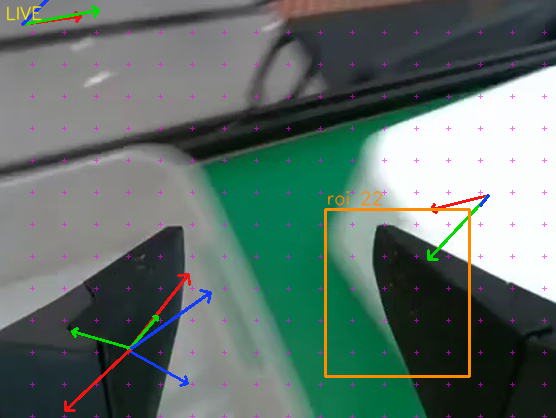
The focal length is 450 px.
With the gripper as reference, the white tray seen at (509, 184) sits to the right.
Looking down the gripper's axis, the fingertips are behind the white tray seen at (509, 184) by 4.6 inches.
